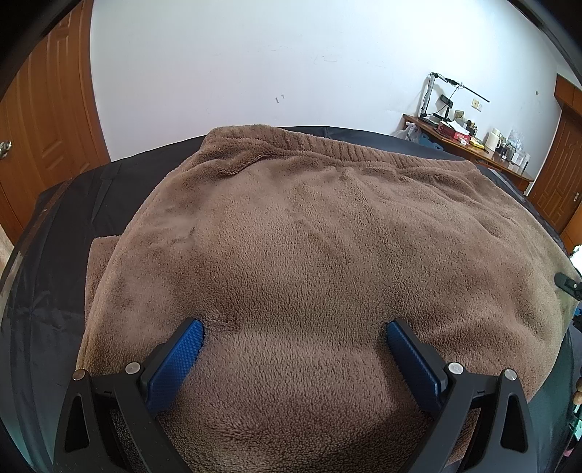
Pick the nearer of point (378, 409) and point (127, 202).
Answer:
point (378, 409)
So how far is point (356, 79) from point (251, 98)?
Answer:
69 cm
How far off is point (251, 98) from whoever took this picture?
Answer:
111 cm
